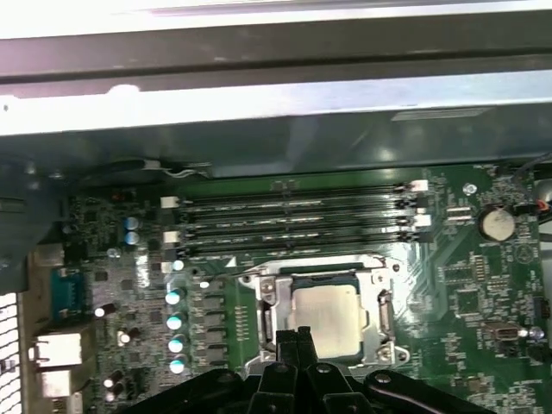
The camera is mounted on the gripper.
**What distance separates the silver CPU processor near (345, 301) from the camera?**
20.7cm.

